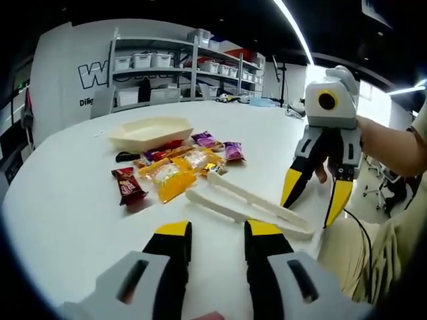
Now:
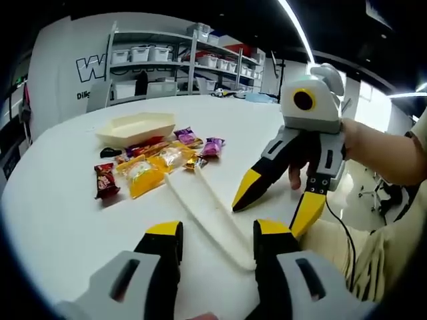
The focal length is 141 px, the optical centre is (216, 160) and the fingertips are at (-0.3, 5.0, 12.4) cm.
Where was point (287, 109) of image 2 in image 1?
[313, 110]
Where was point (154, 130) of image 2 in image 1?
[173, 133]
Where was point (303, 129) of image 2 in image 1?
[327, 126]
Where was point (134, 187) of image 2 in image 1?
[164, 190]
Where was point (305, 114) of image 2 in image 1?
[329, 113]
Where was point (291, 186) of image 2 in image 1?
[320, 180]
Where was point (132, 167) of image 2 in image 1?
[158, 171]
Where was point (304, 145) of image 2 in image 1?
[329, 141]
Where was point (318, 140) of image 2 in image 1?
[340, 135]
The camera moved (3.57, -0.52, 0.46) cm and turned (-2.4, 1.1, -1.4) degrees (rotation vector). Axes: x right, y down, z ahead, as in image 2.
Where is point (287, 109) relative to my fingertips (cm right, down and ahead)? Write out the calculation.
Same point in image 1: (313, 110)
Lens distortion: too large to triangulate
Depth ≈ 14.6 cm
Right of the camera ≈ 8.6 cm
Down from the camera ≈ -6.1 cm
Offset = (right, down, depth) − fingertips = (8.6, -6.1, 14.6) − (-0.3, 5.0, 12.4) = (8.9, -11.1, 2.2) cm
Is that point where the fingertips would close? no
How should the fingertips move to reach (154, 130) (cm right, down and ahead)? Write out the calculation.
Same point in image 1: (173, 133)
Lens distortion: too large to triangulate
Depth ≈ 25.4 cm
Right of the camera ≈ -12.2 cm
Down from the camera ≈ -5.8 cm
Offset = (right, down, depth) − fingertips = (-12.2, -5.8, 25.4) − (-0.3, 5.0, 12.4) = (-11.9, -10.8, 13.0) cm
Is that point where the fingertips would close? no
